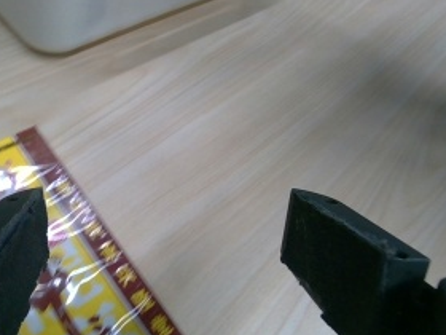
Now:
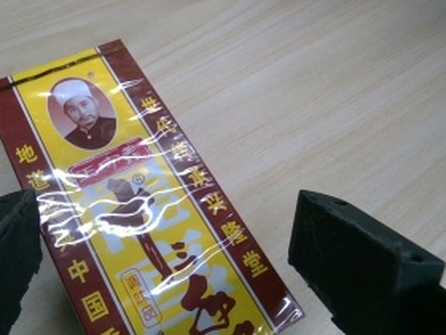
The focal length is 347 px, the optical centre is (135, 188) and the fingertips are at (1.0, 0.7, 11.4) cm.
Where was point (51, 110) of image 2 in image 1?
out of view
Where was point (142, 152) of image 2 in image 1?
[58, 233]
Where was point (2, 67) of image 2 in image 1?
out of view
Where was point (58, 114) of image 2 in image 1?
out of view
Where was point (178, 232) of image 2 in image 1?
[93, 306]
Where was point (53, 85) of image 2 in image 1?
out of view
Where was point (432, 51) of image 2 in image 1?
[303, 114]
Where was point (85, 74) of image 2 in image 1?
[3, 161]
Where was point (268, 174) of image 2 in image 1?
[176, 235]
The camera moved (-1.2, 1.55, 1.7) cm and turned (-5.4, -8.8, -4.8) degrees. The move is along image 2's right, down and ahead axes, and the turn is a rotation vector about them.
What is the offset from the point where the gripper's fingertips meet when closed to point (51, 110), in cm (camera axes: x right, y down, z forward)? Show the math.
Match in image 1: out of view, so can't triangulate
Depth ≈ 12.4 cm
Right of the camera = (x − centre x) × depth ÷ focal length = (51 − 135) × 12.4 ÷ 347 = -3.0 cm
Down from the camera = (y − centre y) × depth ÷ focal length = (110 − 188) × 12.4 ÷ 347 = -2.8 cm
From the fingertips = (right, down, depth) − fingertips = (-3.0, -2.8, 12.4) − (1.0, 0.7, 11.4) = (-4.0, -3.5, 1.0) cm
Between the fingers? no
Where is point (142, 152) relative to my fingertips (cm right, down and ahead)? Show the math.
Match in image 1: (58, 233)
Lens distortion: small
Without the rotation = (58, 233) rotated by (5.4, 8.8, 4.8) degrees = (111, 195)
Parallax in y = 195 − 152 = 43 px
Pixels from centre = 195 − 188 = 7 px
Depth = (focal length × move down − pixels from centre × move ahead) ÷ parallax = (347 × 1.55 − 7 × 1.7) ÷ 43 = (537.85 − 11.9) ÷ 43 = 525.95 ÷ 43 = 12.2 cm
Right of the camera = (x − centre x) × depth ÷ focal length = (142 − 135) × 12.2 ÷ 347 = 0.2 cm
Down from the camera = (y − centre y) × depth ÷ focal length = (152 − 188) × 12.2 ÷ 347 = -1.3 cm
From the fingertips = (right, down, depth) − fingertips = (0.2, -1.3, 12.2) − (1.0, 0.7, 11.4) = (-0.8, -2.0, 0.8) cm
Between the fingers? maybe
